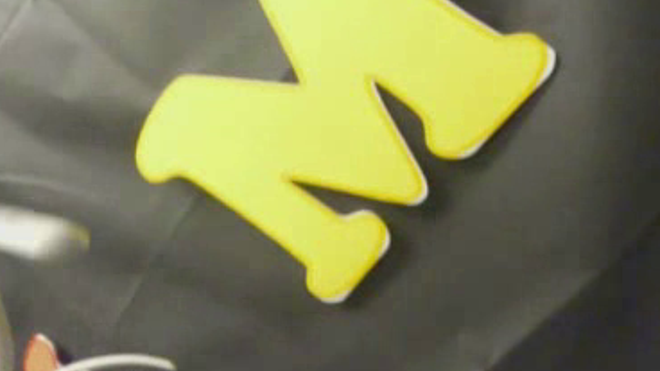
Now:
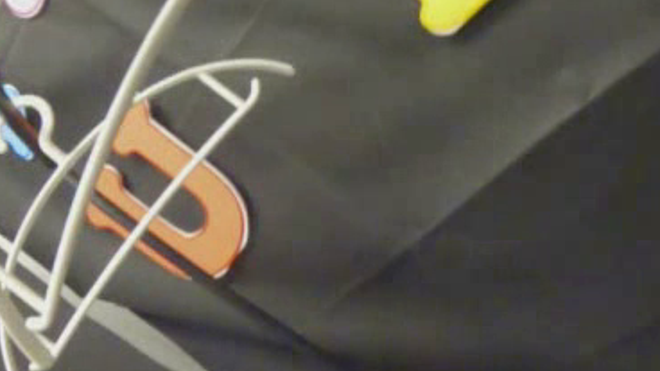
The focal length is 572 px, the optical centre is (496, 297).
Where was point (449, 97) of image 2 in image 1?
[348, 360]
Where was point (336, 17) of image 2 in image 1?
[224, 276]
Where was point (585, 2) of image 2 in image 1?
[479, 255]
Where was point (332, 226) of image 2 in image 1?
out of view
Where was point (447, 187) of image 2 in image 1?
out of view
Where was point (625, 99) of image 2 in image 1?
[528, 352]
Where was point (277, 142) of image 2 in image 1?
out of view
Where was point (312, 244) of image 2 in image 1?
out of view
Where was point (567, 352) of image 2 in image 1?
out of view
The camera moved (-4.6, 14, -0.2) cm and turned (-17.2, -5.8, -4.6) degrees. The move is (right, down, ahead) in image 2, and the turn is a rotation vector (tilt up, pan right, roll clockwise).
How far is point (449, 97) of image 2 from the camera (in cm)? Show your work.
Match in image 1: (348, 360)
Lens distortion: too large to triangulate
Depth ≈ 60.5 cm
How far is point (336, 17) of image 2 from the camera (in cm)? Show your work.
Match in image 1: (224, 276)
Lens distortion: too large to triangulate
Depth ≈ 54.1 cm
